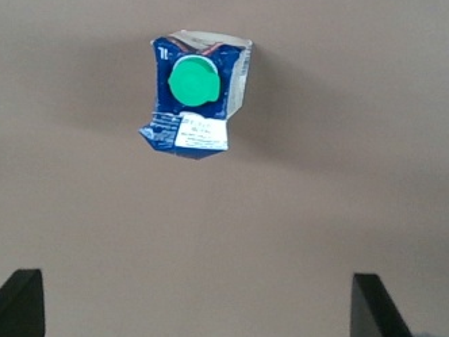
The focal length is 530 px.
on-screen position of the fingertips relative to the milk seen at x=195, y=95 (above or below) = below
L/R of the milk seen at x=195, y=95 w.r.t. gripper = left
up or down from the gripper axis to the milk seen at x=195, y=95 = up
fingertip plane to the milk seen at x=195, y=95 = 0.196 metres
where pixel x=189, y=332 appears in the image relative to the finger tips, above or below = below
